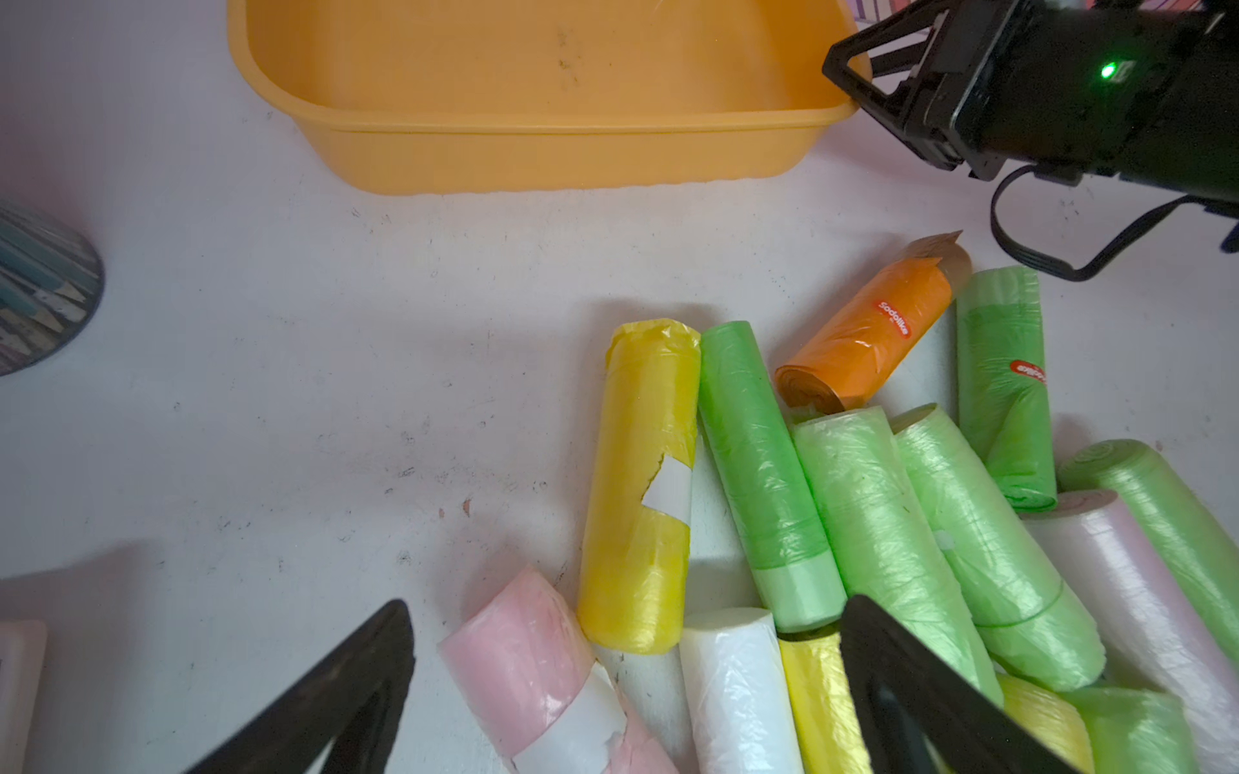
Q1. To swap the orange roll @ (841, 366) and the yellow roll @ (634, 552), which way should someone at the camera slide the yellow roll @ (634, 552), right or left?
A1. right

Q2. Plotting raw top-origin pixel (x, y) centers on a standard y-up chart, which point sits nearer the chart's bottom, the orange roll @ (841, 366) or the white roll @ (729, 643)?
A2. the orange roll

